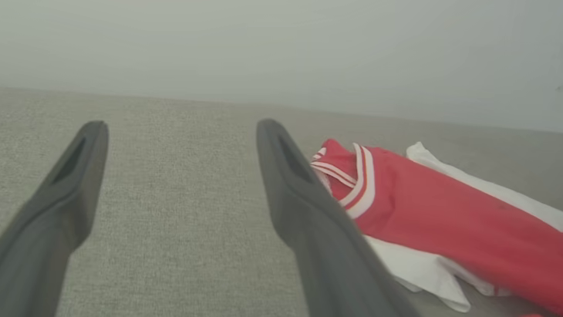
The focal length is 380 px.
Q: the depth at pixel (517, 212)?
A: Around 31cm.
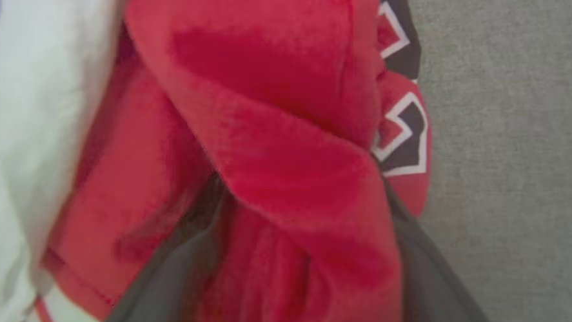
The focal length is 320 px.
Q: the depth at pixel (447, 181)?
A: Around 11cm.
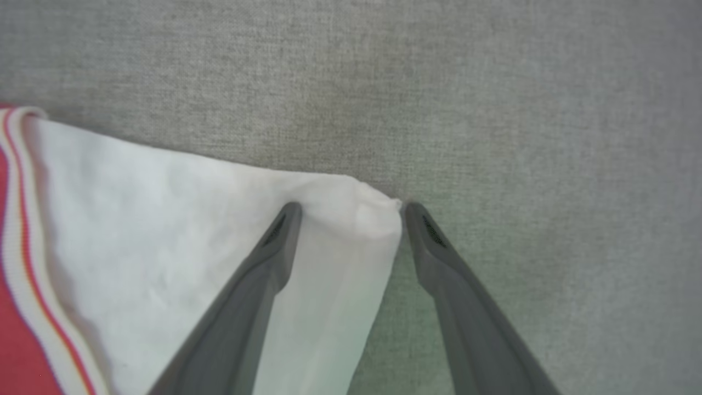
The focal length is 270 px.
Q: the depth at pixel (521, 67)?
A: Around 10cm.
